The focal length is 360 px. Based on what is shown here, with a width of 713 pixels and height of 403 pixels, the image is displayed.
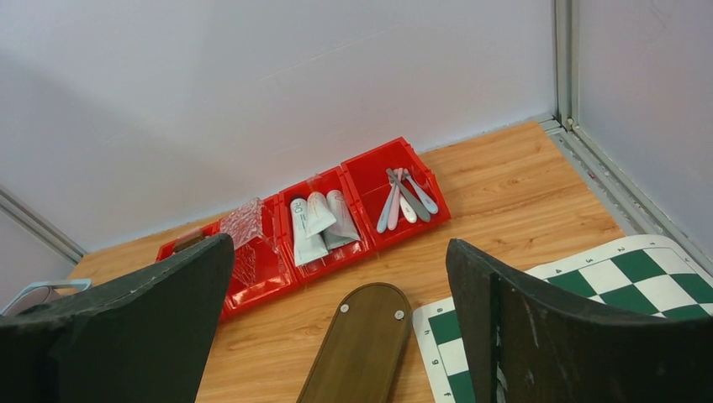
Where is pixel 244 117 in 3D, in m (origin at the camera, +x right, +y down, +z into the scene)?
(-0.212, -0.160, 0.703)

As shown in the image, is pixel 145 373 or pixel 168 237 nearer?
pixel 145 373

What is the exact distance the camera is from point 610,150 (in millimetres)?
581

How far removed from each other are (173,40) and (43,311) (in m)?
0.669

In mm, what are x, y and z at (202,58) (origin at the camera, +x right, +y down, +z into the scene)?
(-267, -251, 634)

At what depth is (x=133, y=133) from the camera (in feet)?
2.388

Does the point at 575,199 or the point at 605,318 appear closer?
the point at 605,318

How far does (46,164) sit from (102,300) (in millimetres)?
933

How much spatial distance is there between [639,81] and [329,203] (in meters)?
0.456

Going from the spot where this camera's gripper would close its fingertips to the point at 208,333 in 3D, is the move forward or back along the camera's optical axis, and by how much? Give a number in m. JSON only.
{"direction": "back", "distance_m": 0.026}

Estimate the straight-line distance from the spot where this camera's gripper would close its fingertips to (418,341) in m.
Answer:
0.325

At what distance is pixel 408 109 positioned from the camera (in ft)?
2.261

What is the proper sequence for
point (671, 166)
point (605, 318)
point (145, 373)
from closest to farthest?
point (605, 318) < point (145, 373) < point (671, 166)

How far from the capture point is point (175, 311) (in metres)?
0.101

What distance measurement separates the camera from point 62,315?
0.067m

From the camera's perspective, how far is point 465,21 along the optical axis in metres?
0.592

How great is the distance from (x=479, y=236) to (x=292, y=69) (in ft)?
1.400

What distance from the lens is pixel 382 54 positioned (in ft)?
2.055

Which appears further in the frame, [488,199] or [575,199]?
[488,199]

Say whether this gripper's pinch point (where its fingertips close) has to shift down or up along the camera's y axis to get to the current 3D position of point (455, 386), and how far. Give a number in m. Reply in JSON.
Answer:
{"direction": "down", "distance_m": 0.178}

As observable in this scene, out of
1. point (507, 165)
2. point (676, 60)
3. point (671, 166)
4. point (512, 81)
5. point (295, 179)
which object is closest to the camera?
point (676, 60)

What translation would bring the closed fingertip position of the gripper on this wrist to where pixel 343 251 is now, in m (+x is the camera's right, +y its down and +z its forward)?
(-0.008, 0.057, 0.379)

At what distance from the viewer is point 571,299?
0.269 ft

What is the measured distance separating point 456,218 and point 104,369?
1.713 feet

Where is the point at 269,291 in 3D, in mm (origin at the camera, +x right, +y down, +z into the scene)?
(-124, 137, 537)

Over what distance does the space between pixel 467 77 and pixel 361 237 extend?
1.173ft

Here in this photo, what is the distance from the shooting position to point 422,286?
48.3cm
